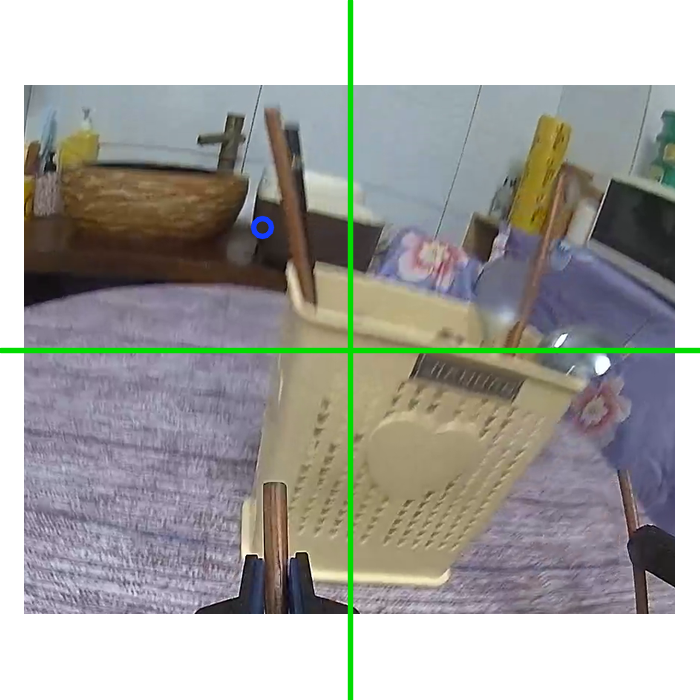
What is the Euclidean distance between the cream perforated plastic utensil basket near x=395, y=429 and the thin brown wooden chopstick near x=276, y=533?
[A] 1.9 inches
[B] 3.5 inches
B
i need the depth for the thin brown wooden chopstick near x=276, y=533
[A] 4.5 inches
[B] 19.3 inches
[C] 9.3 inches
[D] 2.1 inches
A
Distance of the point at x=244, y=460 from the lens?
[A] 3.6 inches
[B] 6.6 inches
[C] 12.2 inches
C
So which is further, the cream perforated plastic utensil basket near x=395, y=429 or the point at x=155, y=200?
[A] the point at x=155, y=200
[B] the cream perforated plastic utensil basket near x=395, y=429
A
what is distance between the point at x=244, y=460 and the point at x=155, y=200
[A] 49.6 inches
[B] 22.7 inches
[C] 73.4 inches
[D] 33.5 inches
B
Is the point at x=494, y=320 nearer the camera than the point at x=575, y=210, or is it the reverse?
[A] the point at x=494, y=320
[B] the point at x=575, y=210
A
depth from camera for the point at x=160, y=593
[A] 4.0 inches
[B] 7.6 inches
B
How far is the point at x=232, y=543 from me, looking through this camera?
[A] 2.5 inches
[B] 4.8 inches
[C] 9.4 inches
C
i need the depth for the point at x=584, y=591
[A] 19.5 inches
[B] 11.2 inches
B
